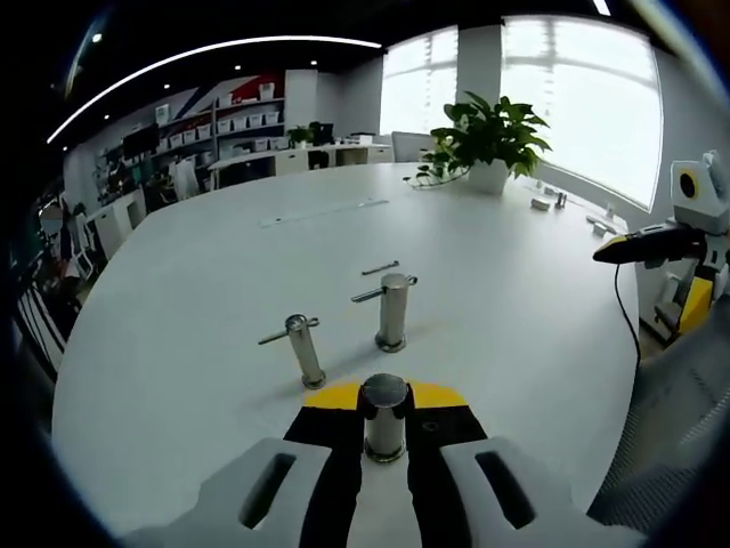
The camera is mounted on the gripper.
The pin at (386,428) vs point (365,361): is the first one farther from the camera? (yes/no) No
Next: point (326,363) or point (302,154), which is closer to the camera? point (326,363)
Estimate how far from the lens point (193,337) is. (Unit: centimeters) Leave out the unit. 18.6
